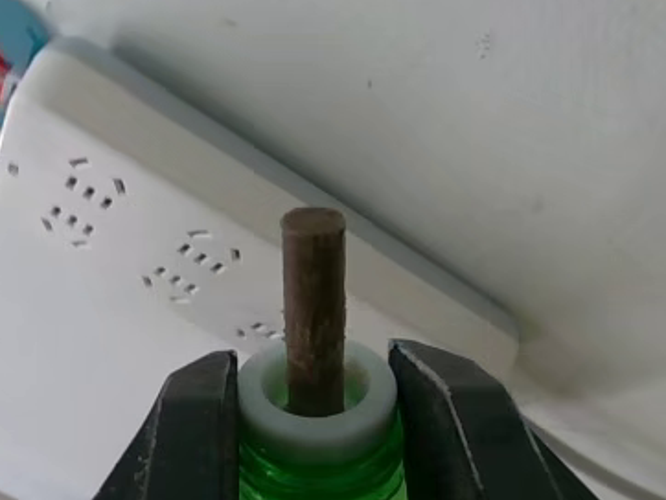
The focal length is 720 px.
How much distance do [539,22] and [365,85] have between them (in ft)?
0.156

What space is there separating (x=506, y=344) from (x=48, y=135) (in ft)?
0.519

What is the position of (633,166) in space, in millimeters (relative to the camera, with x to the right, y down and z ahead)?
(72, -20, 184)

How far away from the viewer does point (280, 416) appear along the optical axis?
0.086 metres

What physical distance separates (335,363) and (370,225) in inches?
5.60

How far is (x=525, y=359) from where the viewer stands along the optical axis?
273mm

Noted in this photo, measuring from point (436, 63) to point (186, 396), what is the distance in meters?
0.124

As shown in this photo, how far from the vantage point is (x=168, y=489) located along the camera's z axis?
66 millimetres

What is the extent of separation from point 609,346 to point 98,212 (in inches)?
6.88

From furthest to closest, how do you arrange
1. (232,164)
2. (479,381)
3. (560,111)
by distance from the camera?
(232,164) → (560,111) → (479,381)

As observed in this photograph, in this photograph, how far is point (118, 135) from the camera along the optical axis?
196 mm

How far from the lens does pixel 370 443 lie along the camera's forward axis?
0.086m

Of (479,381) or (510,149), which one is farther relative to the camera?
(510,149)

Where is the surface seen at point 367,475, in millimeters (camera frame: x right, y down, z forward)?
(4, 27, 87)

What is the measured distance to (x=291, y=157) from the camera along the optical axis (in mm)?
227

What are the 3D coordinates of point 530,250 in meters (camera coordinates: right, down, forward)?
(0.059, 0.001, 0.223)

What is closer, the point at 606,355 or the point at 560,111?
the point at 560,111

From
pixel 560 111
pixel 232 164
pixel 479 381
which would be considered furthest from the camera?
pixel 232 164

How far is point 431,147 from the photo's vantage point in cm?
20.2

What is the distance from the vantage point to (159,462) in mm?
69

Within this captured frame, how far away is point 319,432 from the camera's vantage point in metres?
0.084

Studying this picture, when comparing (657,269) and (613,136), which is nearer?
(613,136)

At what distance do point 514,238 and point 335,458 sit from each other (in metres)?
0.149
